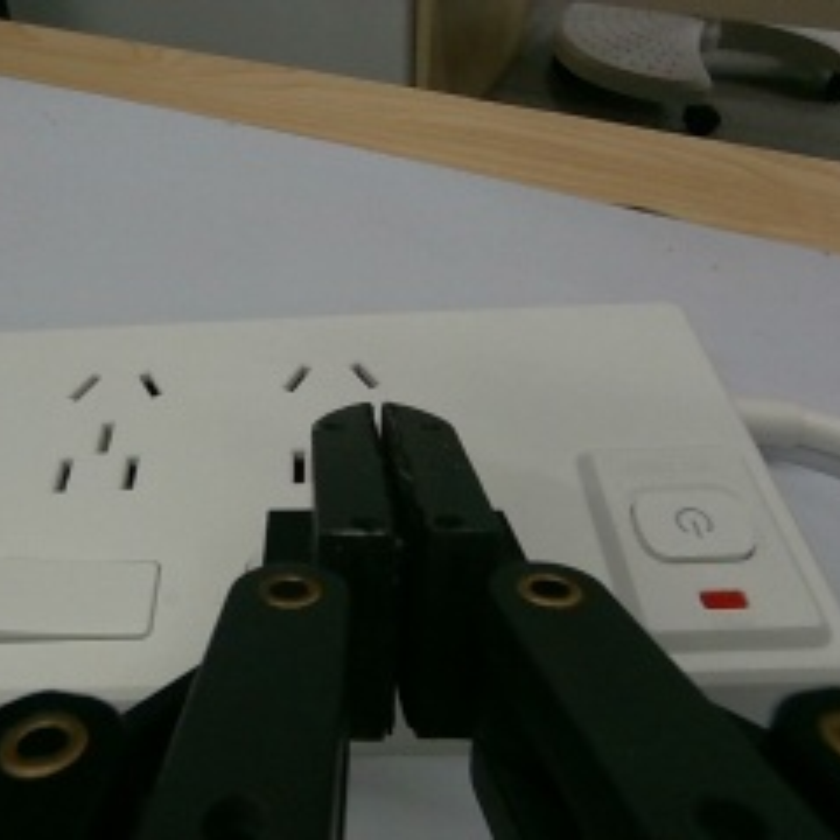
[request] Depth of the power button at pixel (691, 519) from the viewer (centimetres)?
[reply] approximately 12.4 cm
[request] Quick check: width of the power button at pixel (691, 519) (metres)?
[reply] approximately 0.018 m
